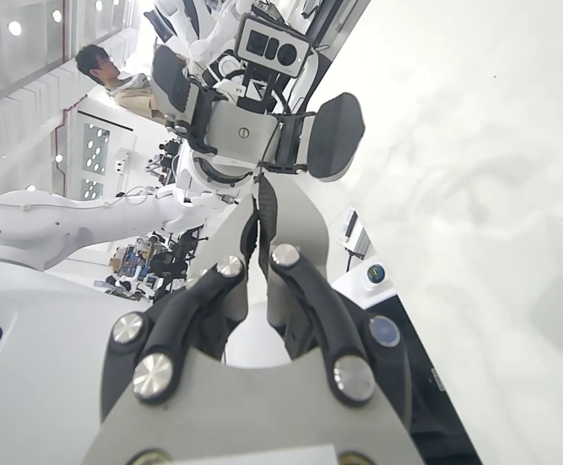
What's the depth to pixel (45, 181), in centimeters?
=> Pixel (45, 181) sits about 454.9 cm away.
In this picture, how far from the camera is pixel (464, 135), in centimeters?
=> Maybe 25.2 cm.
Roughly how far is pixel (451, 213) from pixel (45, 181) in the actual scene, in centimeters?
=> About 642.4 cm.
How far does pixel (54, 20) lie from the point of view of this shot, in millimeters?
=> The depth is 3751 mm.
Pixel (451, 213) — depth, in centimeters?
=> That's 25.1 cm.
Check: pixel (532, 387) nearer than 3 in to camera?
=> Nope
